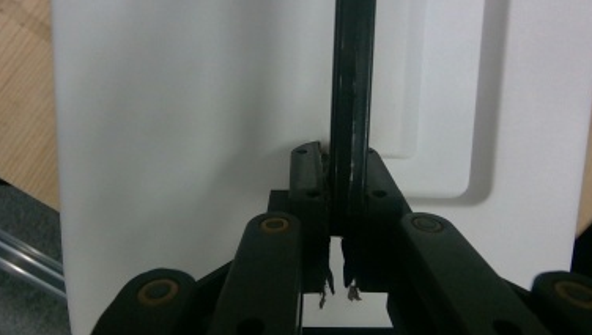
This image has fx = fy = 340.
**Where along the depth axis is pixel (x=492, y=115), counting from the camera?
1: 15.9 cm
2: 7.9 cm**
1

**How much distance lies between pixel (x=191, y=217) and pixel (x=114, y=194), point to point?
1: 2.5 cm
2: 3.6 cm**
2

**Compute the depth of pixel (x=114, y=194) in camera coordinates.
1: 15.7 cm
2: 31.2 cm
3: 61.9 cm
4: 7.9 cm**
1

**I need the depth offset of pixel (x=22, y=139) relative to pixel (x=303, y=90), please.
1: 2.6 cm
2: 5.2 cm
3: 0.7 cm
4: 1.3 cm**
1

